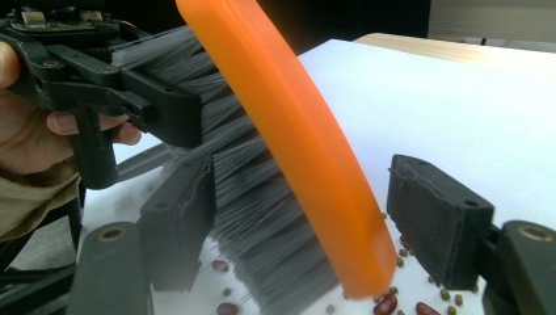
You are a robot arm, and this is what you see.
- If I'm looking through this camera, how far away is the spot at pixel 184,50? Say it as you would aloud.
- One hundred seventeen millimetres
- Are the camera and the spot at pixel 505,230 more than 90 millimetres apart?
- No
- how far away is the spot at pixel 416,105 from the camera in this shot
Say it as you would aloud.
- Three hundred twenty-two millimetres
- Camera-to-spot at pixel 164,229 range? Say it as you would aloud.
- Sixty-two millimetres
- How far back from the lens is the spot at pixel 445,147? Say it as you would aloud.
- Two hundred fifty-eight millimetres
